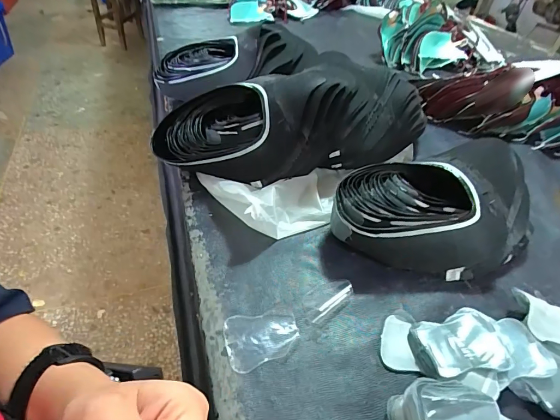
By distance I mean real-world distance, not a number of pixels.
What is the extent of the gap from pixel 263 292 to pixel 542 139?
2.024 ft

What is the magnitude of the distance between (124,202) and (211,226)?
1262 mm

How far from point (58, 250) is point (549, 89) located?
5.063ft

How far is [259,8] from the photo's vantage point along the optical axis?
3.787ft

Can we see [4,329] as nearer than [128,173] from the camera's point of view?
Yes

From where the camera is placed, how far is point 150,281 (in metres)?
1.264

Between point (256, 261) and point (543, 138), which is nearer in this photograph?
point (256, 261)

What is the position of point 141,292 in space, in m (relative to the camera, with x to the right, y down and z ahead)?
(-0.482, 0.287, 1.218)

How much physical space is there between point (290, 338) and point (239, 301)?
0.068 meters

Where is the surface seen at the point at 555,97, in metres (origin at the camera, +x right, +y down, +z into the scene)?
(0.545, -0.224, 0.744)

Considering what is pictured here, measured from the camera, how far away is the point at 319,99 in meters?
0.461

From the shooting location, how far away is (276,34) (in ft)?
2.186

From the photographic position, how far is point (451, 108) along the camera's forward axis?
70.0 centimetres

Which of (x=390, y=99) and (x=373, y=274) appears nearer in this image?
(x=373, y=274)

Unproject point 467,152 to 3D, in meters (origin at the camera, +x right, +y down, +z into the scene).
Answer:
(0.245, -0.076, 0.486)

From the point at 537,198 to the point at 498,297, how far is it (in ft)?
0.721

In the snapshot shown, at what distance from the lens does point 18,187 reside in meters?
1.561

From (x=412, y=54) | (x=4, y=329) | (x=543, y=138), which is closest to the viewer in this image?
(x=4, y=329)

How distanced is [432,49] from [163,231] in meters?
1.109

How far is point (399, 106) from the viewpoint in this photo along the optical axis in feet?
1.755

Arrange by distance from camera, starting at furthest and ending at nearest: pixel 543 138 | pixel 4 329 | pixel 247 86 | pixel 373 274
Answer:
1. pixel 543 138
2. pixel 247 86
3. pixel 373 274
4. pixel 4 329

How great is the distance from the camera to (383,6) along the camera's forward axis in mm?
1317

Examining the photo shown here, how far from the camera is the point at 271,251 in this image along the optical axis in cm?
44.5
